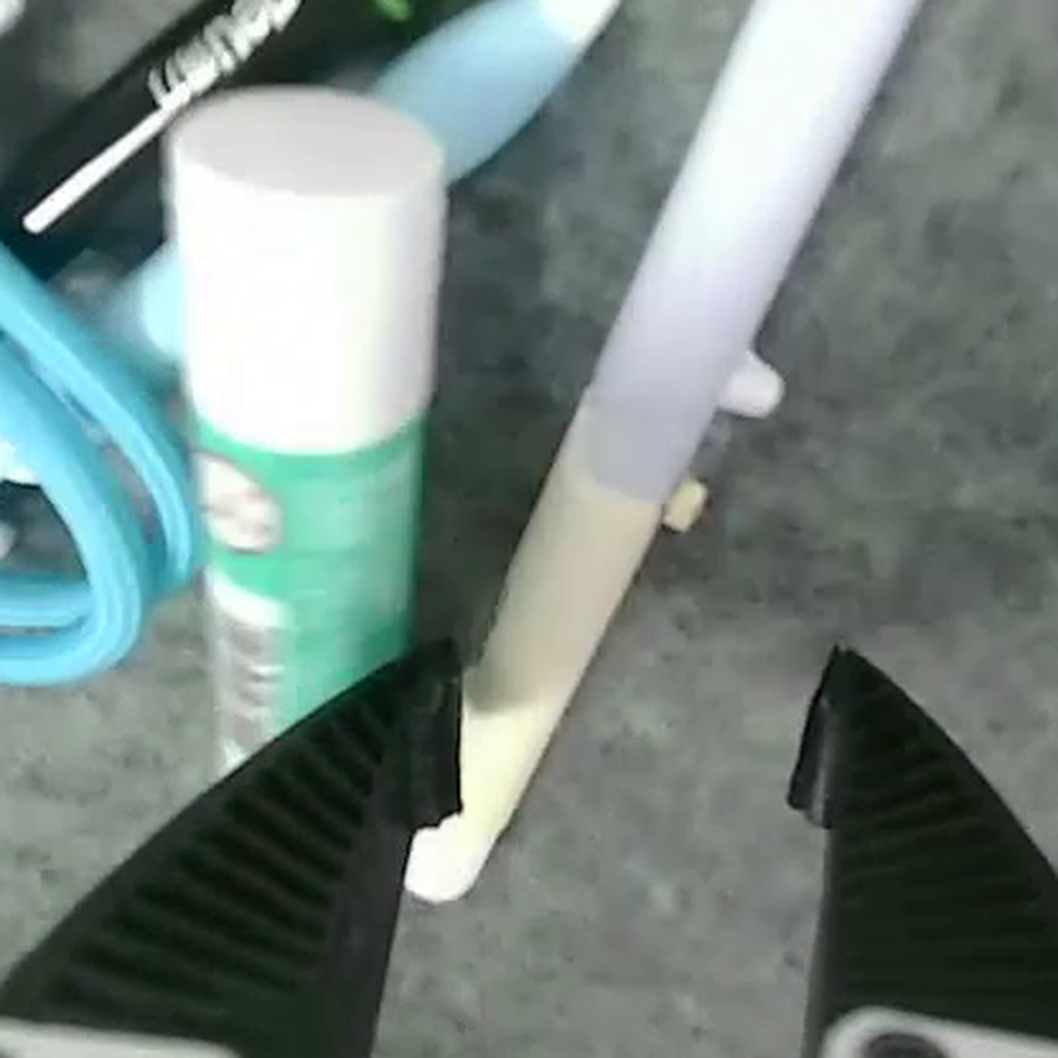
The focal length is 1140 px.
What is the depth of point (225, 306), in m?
0.085
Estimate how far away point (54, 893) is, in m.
0.161
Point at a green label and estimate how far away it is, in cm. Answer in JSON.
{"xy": [331, 550], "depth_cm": 9.9}
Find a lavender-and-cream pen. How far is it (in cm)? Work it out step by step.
Pixel: (705, 303)
Edge pixels: (601, 355), (744, 416)
Size in pixels = √((744 - 601)² + (416 - 355)²) = 155 px
Actual size ≈ 1.5 cm
Depth = focal length · actual size / size in pixels = 1140 · 1.5 / 155 = 11.0 cm
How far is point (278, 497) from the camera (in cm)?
9.4
